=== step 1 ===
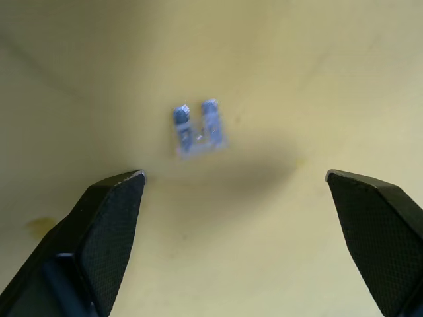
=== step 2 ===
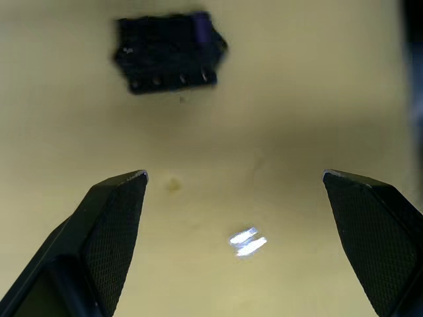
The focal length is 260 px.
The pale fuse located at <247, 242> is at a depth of 0.18m.
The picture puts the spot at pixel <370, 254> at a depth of 0.07m.
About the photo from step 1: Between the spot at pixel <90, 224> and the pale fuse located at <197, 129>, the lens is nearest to the spot at pixel <90, 224>.
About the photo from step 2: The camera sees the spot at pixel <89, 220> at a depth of 0.06m.
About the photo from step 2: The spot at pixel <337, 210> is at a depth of 0.09m.
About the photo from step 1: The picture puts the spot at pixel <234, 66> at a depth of 0.09m.
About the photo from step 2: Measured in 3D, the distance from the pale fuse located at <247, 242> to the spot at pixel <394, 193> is 0.13m.
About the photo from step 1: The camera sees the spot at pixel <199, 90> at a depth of 0.09m.
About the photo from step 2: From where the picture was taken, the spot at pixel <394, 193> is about 0.07m away.
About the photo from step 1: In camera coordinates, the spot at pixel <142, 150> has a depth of 0.09m.
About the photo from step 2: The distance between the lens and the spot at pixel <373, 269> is 0.07m.
